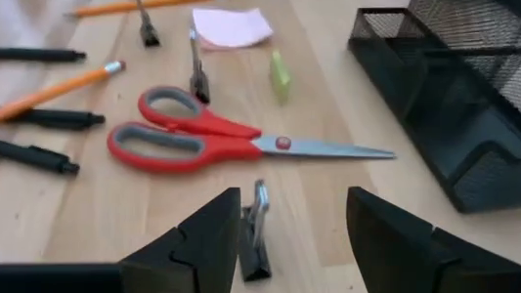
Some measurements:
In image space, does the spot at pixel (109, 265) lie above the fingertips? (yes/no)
No.

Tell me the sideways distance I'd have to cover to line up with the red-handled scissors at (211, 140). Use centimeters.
Estimate: 4.3 centimeters left.

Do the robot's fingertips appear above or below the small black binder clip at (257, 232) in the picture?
In the picture, the robot's fingertips are above the small black binder clip at (257, 232).

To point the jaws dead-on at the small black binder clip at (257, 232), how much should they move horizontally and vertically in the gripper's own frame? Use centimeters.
It's 1.2 centimeters left and 4.5 centimeters down.

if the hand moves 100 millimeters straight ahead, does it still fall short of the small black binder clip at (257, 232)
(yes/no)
no

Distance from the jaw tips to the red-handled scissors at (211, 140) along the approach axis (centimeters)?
Looks like 10.1 centimeters.

